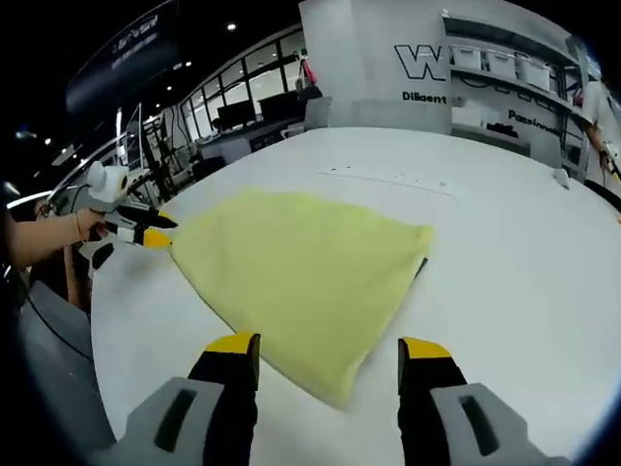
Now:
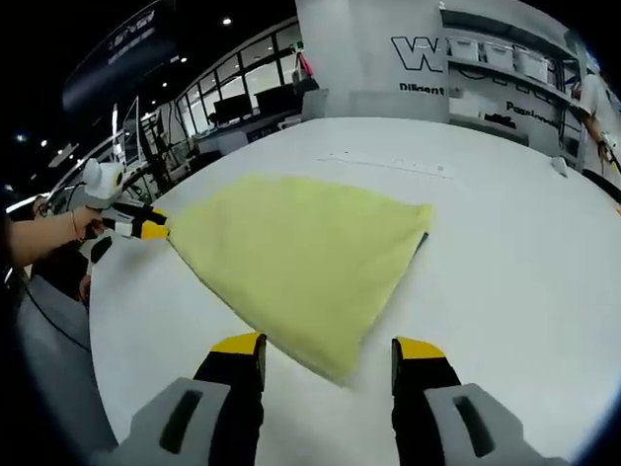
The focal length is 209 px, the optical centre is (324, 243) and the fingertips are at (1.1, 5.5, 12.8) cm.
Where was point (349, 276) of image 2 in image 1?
[348, 302]
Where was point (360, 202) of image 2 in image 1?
[361, 222]
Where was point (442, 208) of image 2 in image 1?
[444, 227]
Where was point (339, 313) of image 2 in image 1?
[338, 340]
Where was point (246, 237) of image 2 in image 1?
[246, 255]
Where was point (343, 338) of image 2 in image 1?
[343, 365]
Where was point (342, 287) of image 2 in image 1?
[341, 314]
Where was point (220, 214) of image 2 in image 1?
[221, 228]
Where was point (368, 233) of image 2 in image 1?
[368, 256]
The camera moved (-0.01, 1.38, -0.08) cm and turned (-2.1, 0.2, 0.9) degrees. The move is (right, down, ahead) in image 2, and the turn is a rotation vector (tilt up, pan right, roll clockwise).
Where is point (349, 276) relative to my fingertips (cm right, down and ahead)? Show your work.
Same point in image 1: (348, 302)
Lens distortion: too large to triangulate
Estimated depth ~ 16.4 cm
Right of the camera = (x - centre x) * depth / focal length = (349 - 324) * 16.4 / 209 = 2.0 cm
Down from the camera = (y - centre y) * depth / focal length = (276 - 243) * 16.4 / 209 = 2.6 cm
From the fingertips = (right, down, depth) - fingertips = (2.0, 2.6, 16.4) - (1.1, 5.5, 12.8) = (0.9, -2.9, 3.6) cm
Is that point where the fingertips would close? no
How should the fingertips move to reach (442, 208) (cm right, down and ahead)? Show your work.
Same point in image 1: (444, 227)
Lens distortion: too large to triangulate
Estimated depth ~ 22.9 cm
Right of the camera ~ 14.8 cm
Down from the camera ~ -4.4 cm
From the fingertips = (right, down, depth) - fingertips = (14.8, -4.4, 22.9) - (1.1, 5.5, 12.8) = (13.7, -9.9, 10.1) cm
Is that point where the fingertips would close? no
